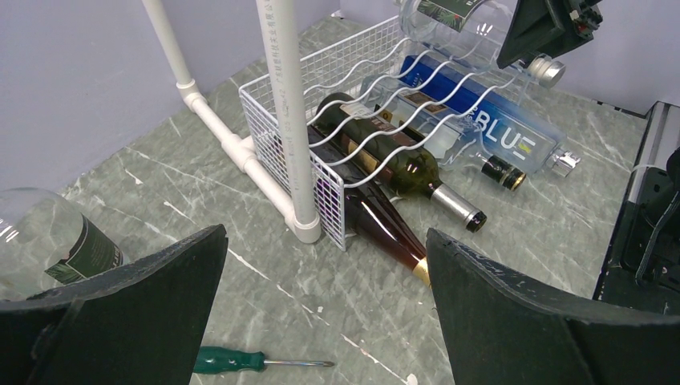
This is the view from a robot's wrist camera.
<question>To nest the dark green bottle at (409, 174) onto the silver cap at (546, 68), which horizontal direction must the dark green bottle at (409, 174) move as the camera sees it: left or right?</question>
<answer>Right.</answer>
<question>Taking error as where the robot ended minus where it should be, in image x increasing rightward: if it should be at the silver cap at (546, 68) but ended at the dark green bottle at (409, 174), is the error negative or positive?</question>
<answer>Negative.</answer>
